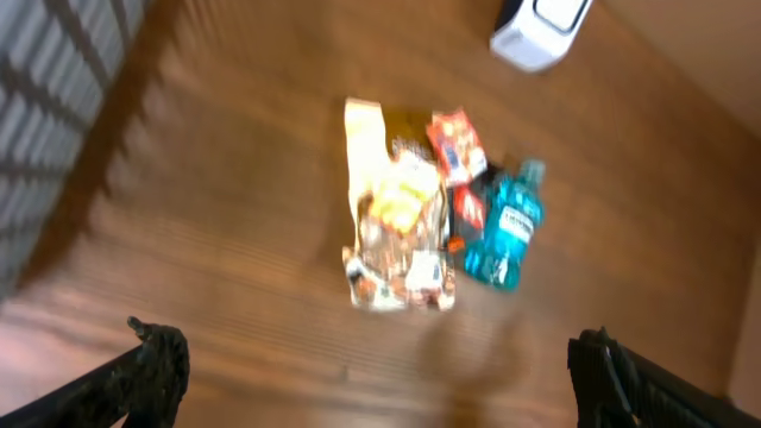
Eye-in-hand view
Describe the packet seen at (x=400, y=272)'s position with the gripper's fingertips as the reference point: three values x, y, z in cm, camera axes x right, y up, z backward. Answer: 2.1, -3.0, -33.0
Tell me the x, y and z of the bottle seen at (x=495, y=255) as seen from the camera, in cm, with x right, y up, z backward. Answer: 14.0, -4.9, -47.6
